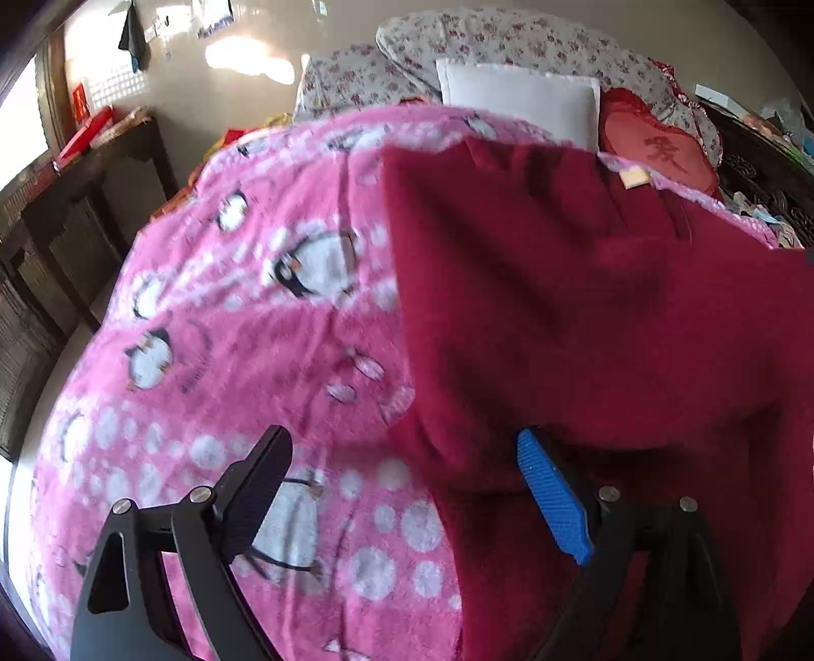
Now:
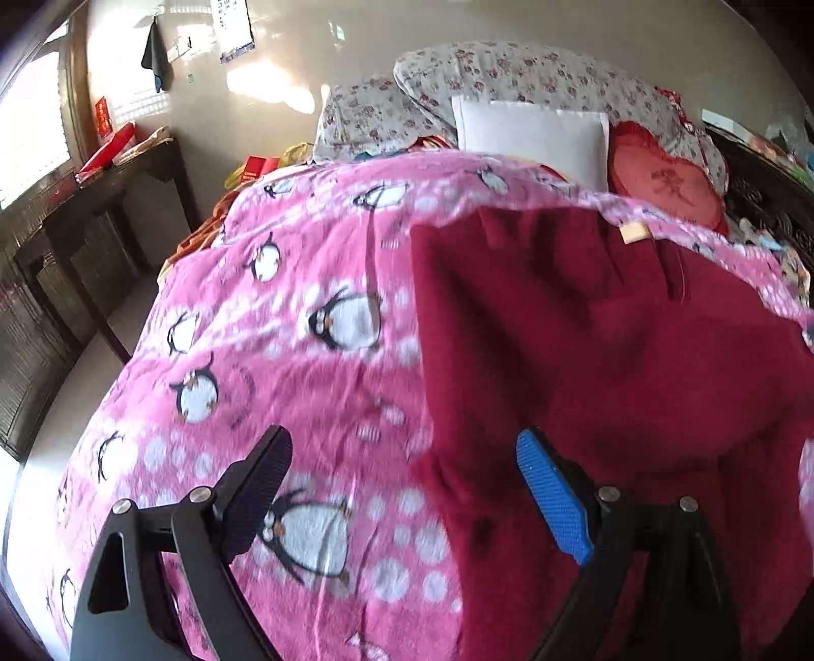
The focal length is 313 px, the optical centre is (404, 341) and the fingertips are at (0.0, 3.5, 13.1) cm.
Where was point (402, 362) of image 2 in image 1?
[379, 306]
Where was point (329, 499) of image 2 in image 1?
[294, 474]
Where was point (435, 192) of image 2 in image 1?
[417, 133]
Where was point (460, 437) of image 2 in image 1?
[451, 404]
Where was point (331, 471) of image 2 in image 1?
[296, 439]
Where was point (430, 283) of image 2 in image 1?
[412, 212]
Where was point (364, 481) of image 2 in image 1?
[335, 450]
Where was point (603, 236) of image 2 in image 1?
[603, 179]
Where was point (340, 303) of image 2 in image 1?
[309, 245]
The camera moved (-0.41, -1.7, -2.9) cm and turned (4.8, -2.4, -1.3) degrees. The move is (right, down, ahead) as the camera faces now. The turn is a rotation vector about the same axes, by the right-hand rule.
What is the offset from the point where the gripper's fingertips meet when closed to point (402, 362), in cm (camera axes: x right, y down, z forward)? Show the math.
Match in image 1: (379, 306)
Lens distortion: small
Without the rotation = (379, 306) rotated by (-4.8, 2.4, 1.3) degrees = (393, 332)
Shift in y = 332 − 362 = -30 px
Pixels from centre = 332 − 341 = -9 px
Depth = (focal length × move down − pixels from centre × move ahead) ÷ shift = (313 × (-1.7) − (-9) × (-2.9)) ÷ (-30) = (-532.1 − 26.1) ÷ (-30) = -558.2 ÷ (-30) = 18.6 cm
Right of the camera = (x − centre x) × depth ÷ focal length = (402 − 404) × 18.6 ÷ 313 = -0.1 cm
Down from the camera = (y − centre y) × depth ÷ focal length = (362 − 341) × 18.6 ÷ 313 = 1.2 cm
From the fingertips = (right, down, depth) − fingertips = (-0.1, 1.2, 18.6) − (0.0, 3.5, 13.1) = (-0.1, -2.3, 5.5) cm
Is that point where the fingertips would close? no
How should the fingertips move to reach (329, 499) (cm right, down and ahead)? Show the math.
Match in image 1: (294, 474)
Lens distortion: large, but it mostly cancels out here
Without the rotation = (294, 474) rotated by (-4.8, 2.4, 1.3) degrees = (301, 501)
Shift in x = 301 − 329 = -28 px
Pixels from centre = 301 − 404 = -103 px
Depth = (focal length × move right − pixels from centre × move ahead) ÷ shift = (313 × (-0.41) − (-103) × (-2.9)) ÷ (-28) = (-128.33 − 298.7) ÷ (-28) = -427.03 ÷ (-28) = 15.3 cm
Right of the camera ≈ -4.1 cm
Down from the camera ≈ 8.7 cm
From the fingertips = (right, down, depth) − fingertips = (-4.1, 8.7, 15.3) − (0.0, 3.5, 13.1) = (-4.1, 5.2, 2.2) cm
Is that point where the fingertips would close? no
